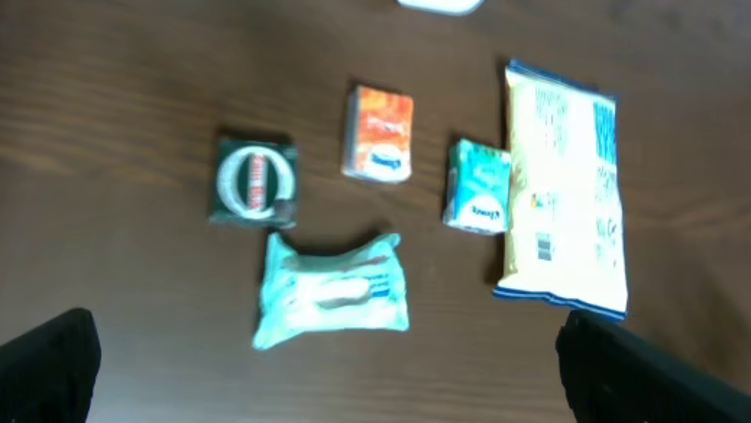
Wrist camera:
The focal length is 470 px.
Could you check if the red-orange packet at 376,132 is to the left or right of the green packet at 255,176 in this image?

right

The gripper's maximum opening is 79mm. Is the red-orange packet at 376,132 too wide to go between the fingers?

No.

Does the green packet at 255,176 measure wider than 26mm?

Yes.

